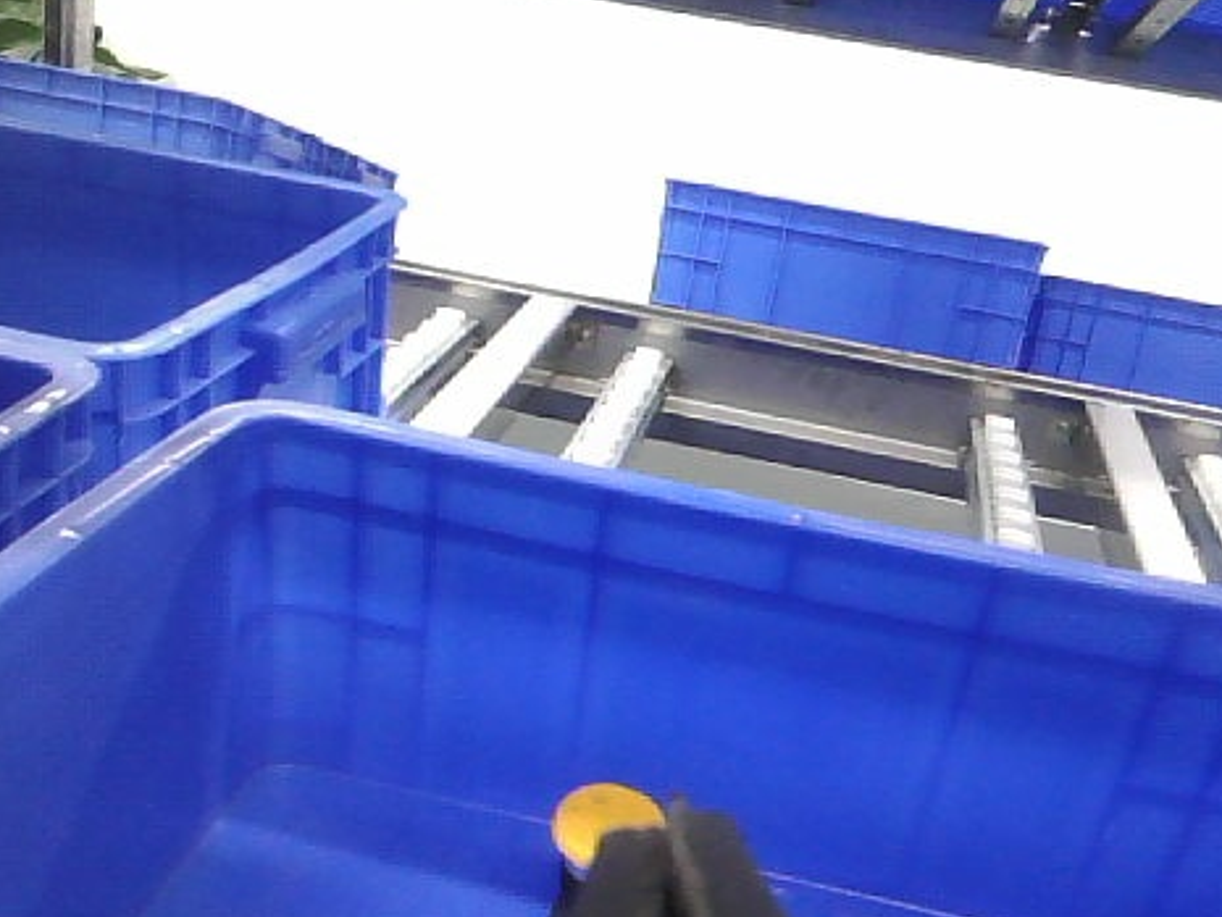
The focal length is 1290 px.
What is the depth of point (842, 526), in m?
0.452
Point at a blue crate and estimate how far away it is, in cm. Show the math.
Location: (852, 277)
Edges: (661, 242), (1031, 307)
Size in pixels = sqrt((1031 - 661)**2 + (307 - 242)**2) = 376 px
True size ~ 42.3 cm
Distance from the camera = focal length * true size / size in pixels = 1290 * 42.3 / 376 = 145.1 cm
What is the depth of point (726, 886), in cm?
9.8
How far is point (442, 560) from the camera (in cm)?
48.1
